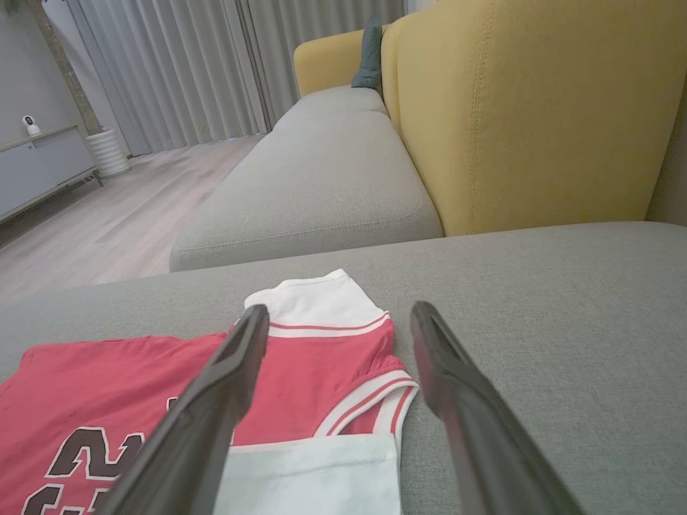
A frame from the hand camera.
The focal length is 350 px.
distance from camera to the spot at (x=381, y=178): 79.8 centimetres
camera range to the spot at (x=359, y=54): 251.4 centimetres
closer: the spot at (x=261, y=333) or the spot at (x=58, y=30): The spot at (x=261, y=333)
